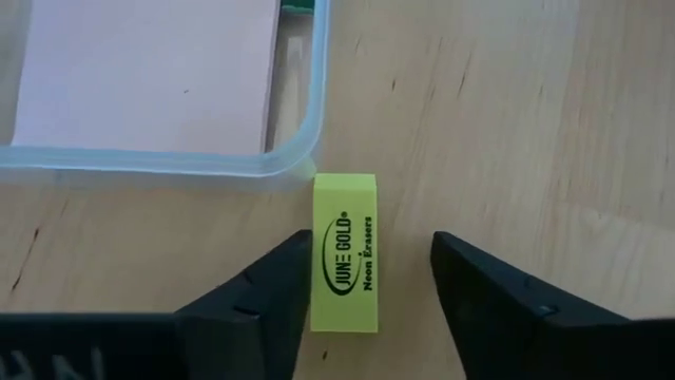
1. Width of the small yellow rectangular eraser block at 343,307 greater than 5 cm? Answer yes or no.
No
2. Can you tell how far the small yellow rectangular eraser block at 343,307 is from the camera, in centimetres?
Approx. 9.9 cm
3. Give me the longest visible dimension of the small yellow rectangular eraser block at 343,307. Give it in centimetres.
Approx. 4.7 cm
